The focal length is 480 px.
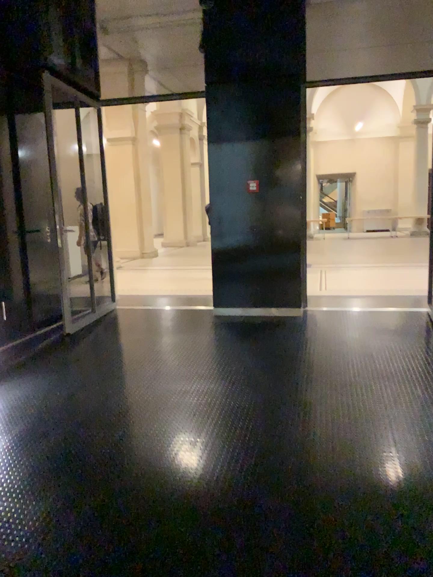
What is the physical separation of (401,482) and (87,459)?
169 centimetres

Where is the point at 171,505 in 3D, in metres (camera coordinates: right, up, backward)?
(-0.22, -1.05, -2.31)

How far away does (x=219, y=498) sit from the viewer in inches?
92.4

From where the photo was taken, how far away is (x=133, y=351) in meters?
4.58

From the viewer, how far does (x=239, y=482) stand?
8.09ft

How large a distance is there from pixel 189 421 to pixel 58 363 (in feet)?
6.10

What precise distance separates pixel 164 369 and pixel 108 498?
5.56 ft

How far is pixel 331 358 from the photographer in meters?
4.07

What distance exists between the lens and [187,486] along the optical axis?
2445 mm

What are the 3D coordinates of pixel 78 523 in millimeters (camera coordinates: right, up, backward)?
(-641, -1093, -2221)

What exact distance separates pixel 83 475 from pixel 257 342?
232 centimetres

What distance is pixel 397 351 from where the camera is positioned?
415 cm

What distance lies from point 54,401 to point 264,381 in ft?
5.15

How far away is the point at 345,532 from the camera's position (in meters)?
2.08

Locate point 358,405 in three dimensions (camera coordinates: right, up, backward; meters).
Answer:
(0.94, -0.79, -3.20)

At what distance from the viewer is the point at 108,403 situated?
3.45 metres

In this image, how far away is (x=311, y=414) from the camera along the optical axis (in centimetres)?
312

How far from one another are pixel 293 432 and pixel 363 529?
0.87 metres
